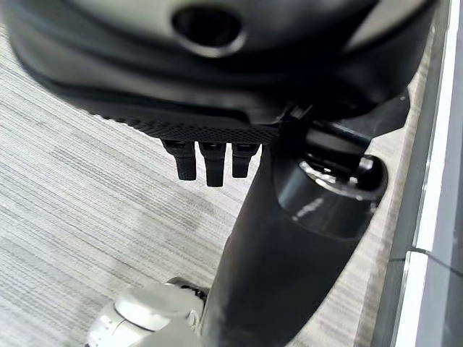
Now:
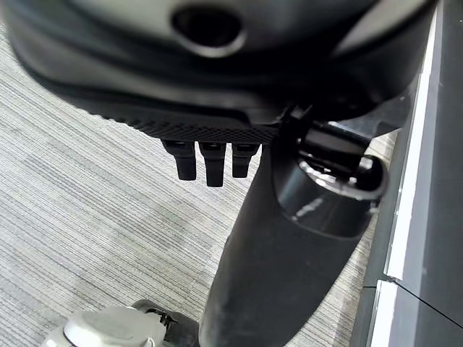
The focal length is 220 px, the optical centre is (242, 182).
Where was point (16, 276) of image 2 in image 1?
[57, 261]
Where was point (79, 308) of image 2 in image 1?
[118, 287]
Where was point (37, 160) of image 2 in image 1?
[64, 151]
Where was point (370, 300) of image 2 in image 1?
[398, 273]
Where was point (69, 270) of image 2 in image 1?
[106, 253]
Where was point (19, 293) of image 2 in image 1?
[61, 276]
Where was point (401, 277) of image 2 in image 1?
[430, 249]
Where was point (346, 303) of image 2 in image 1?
[372, 276]
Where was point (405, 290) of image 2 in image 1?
[435, 261]
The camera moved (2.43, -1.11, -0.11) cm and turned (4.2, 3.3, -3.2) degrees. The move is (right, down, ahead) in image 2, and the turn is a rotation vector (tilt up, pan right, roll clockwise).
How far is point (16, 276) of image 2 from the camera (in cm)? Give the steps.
Same point in image 1: (57, 261)
Lens distortion: small
Without the rotation = (57, 261) rotated by (-4.2, -3.3, 3.2) degrees = (23, 273)
Disparity in x = 23 - 16 = 7 px, too small to triangulate
Depth ≈ 46.8 cm
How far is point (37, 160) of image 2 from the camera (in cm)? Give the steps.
Same point in image 1: (64, 151)
Lens distortion: small
Without the rotation = (64, 151) rotated by (-4.2, -3.3, 3.2) degrees = (46, 156)
Disparity in x = 46 - 37 = 9 px, too small to triangulate
Depth ≈ 55.6 cm
